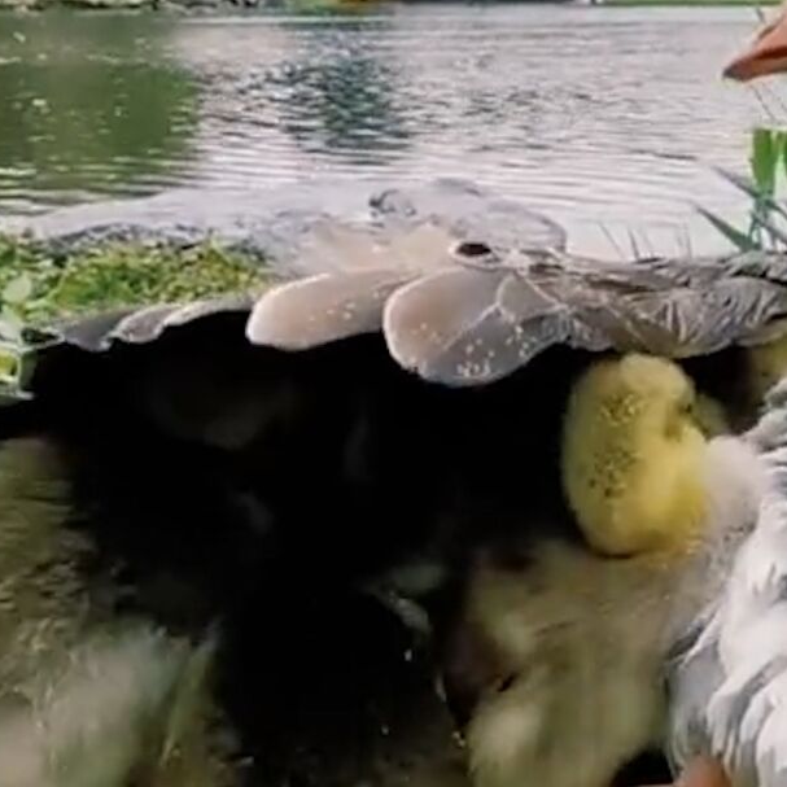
(1) How far does the camera sit from the rock? In meters, please. Roughly is fine.
Solution: 2.9 m
